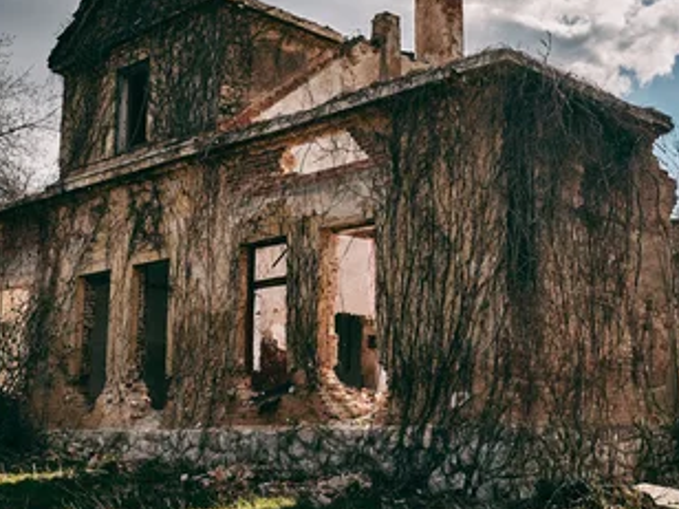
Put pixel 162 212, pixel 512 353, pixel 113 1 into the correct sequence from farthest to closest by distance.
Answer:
pixel 113 1
pixel 162 212
pixel 512 353

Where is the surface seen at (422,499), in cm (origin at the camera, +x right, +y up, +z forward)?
(77, -228, 879)

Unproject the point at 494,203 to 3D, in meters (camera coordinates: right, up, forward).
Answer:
(1.61, 0.53, 9.58)

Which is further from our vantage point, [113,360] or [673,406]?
[113,360]

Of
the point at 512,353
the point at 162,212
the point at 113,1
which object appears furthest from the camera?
the point at 113,1

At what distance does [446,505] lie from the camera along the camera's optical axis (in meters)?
8.35

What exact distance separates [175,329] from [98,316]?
118 inches

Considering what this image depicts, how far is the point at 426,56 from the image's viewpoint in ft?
43.7

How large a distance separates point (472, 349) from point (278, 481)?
8.31 ft

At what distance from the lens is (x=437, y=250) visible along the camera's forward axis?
9896mm

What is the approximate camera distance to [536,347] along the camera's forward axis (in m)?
9.49

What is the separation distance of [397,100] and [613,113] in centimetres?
260

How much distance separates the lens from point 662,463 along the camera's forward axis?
1013cm

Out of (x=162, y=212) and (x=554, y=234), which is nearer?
(x=554, y=234)

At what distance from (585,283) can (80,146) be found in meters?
10.2

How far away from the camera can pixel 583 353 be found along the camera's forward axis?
389 inches

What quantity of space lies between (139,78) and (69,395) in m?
5.63

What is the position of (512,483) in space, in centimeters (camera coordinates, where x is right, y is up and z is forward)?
(163, -216, 888)

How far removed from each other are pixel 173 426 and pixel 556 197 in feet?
19.7

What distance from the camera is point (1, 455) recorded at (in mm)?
13591

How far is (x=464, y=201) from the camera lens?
977cm

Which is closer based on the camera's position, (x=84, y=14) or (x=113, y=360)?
(x=113, y=360)

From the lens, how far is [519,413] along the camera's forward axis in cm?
919
